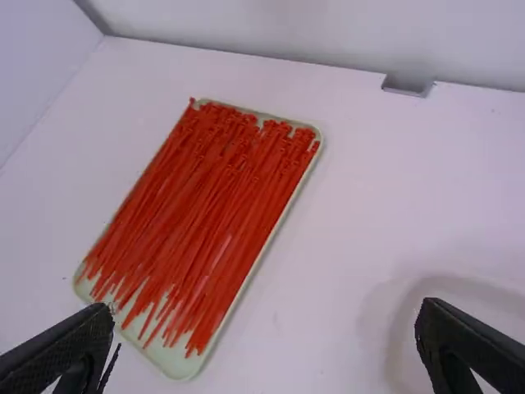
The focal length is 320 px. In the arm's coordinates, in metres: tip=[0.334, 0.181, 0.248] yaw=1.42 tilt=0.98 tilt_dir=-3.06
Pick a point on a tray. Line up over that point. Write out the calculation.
Tray: pixel (176, 370)
Going straight down, the gripper lands at: (356, 355)
Gap right in the picture ~ -0.211 m
Gap up in the picture ~ -0.013 m
Picture right, in the arm's axes = (cos(yaw), sin(yaw)) = (cos(1.42), sin(1.42)) = (0.150, 0.989)
Picture up, in the arm's axes = (-sin(yaw), cos(yaw)) = (-0.989, 0.150)
Move = gap right * picture right + gap up * picture up = -0.211 * (0.150, 0.989) + (-0.013) * (-0.989, 0.150) = (-0.019, -0.211) m
Target = tip + move = (0.334, 0.181) + (-0.019, -0.211) = (0.315, -0.030) m
Length of the move = sqrt((-0.019)**2 + (-0.211)**2) = 0.212 m
Already lined up (within 0.02 m)? 0.212 >= 0.02, so no
